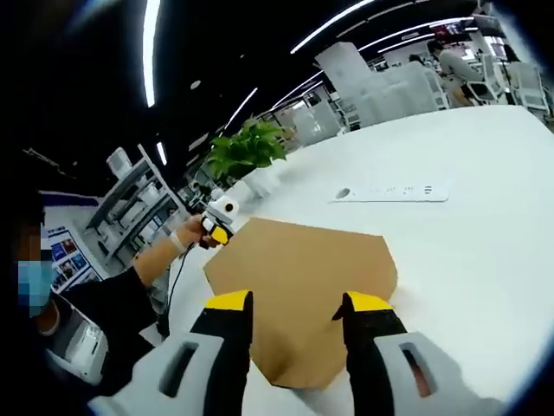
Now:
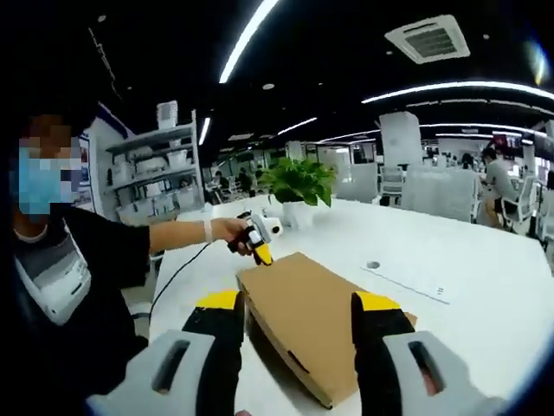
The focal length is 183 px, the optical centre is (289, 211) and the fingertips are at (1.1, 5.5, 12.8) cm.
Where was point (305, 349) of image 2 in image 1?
[284, 323]
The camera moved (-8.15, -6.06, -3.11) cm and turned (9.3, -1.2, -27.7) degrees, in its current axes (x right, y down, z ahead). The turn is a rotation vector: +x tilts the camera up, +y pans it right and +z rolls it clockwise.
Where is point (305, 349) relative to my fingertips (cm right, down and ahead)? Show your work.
In image 1: (284, 323)
Lens distortion: too large to triangulate
Depth ≈ 16.7 cm
Right of the camera ≈ 1.9 cm
Down from the camera ≈ 16.1 cm
Offset = (right, down, depth) − fingertips = (1.9, 16.1, 16.7) − (1.1, 5.5, 12.8) = (0.8, 10.6, 3.9) cm
Between the fingers? no
